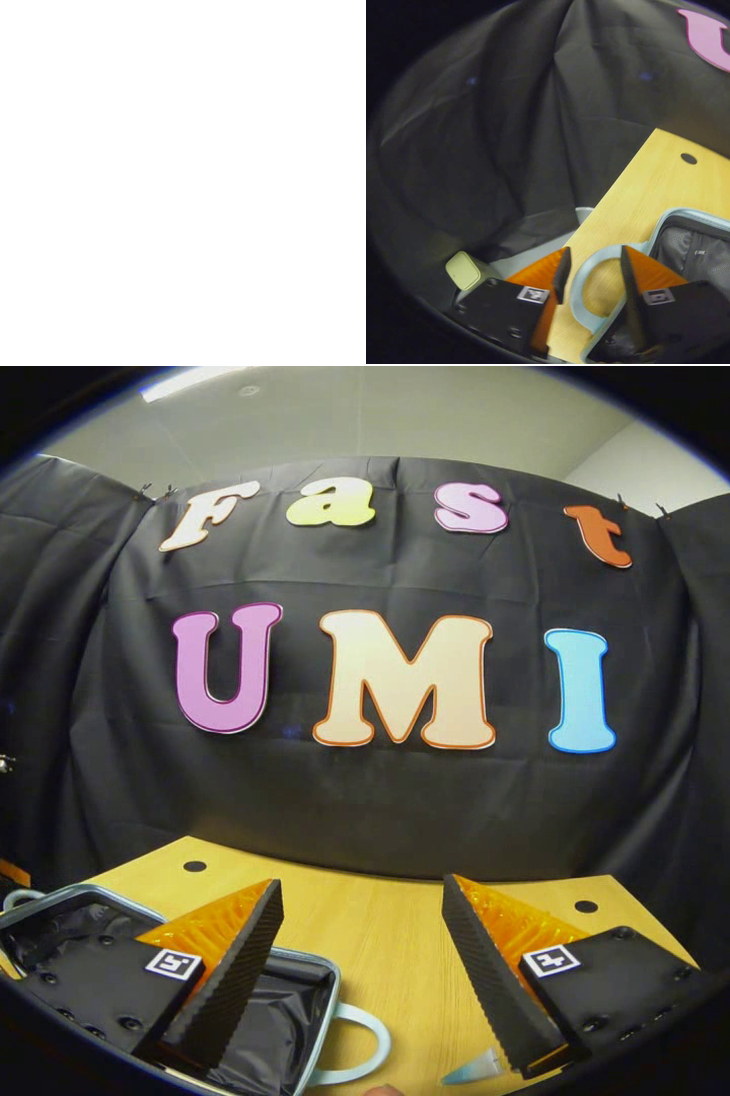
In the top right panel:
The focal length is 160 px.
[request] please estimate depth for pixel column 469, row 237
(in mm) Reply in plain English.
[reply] Around 663 millimeters.
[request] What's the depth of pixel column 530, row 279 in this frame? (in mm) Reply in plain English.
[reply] Estimated at 85 millimeters.
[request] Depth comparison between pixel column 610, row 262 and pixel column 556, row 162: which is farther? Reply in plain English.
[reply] The more distant is pixel column 556, row 162.
